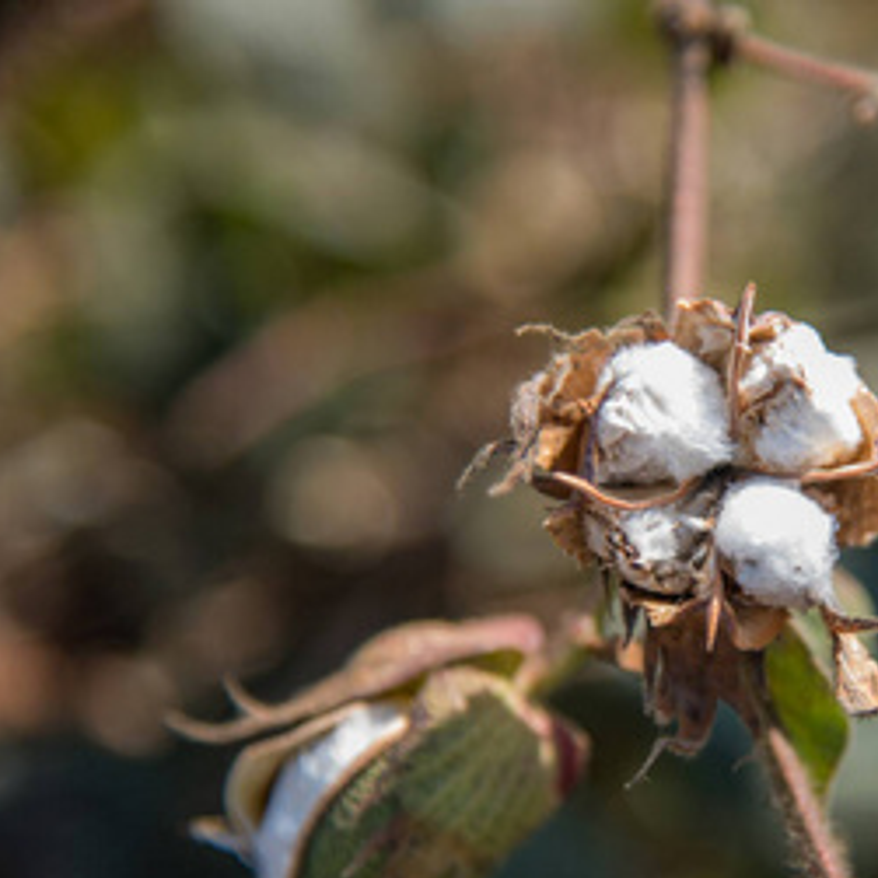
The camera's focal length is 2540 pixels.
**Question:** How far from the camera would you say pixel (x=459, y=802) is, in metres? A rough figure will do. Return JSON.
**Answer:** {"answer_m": 0.29}

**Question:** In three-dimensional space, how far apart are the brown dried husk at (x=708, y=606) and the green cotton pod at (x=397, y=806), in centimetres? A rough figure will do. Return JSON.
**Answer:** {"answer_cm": 5}

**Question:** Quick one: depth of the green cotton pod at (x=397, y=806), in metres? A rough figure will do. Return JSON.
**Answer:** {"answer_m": 0.28}

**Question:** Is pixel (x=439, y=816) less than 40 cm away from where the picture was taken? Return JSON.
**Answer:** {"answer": true}

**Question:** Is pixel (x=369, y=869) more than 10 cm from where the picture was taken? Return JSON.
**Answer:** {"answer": true}

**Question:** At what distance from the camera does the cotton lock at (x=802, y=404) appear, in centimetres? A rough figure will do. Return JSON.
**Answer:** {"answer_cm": 25}

